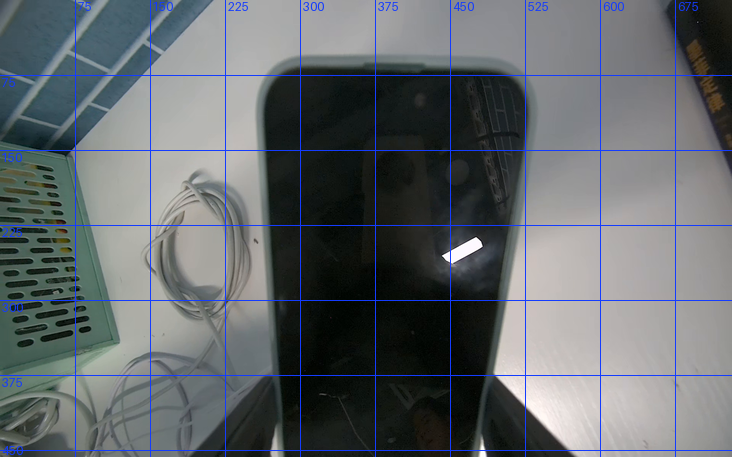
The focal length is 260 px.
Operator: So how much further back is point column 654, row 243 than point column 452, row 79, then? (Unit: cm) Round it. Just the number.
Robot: 9
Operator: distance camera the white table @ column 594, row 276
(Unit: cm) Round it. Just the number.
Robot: 16
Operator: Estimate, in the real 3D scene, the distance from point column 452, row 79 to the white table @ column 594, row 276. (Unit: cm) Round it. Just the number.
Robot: 16
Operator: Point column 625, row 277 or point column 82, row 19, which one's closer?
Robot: point column 625, row 277
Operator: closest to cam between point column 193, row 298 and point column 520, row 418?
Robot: point column 520, row 418
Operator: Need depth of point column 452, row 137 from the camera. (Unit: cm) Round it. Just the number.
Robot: 7
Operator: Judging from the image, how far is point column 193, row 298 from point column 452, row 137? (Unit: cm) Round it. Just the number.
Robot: 31
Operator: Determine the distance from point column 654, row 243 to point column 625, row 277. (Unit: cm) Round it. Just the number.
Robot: 2
